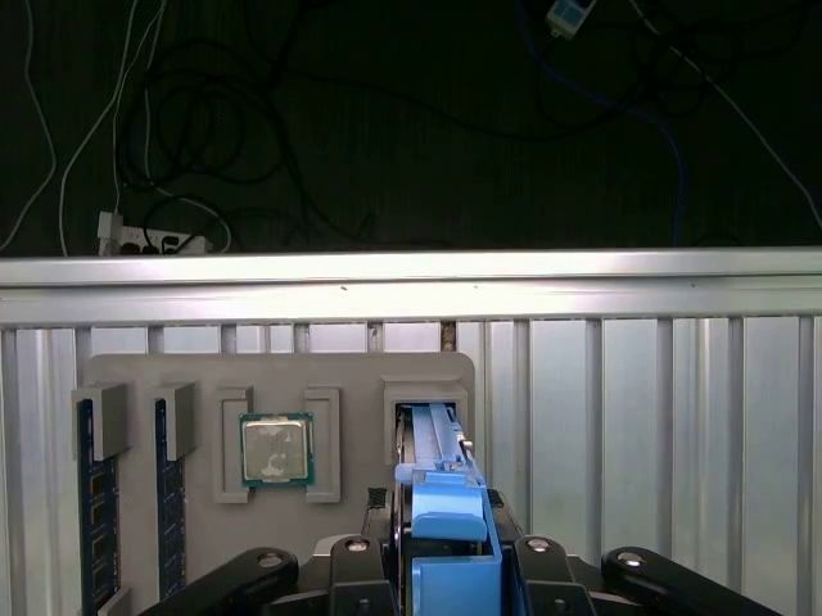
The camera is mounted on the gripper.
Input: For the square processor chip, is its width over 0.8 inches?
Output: Yes.
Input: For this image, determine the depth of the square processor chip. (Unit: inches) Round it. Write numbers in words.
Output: Ten inches.
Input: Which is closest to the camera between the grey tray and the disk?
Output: The disk.
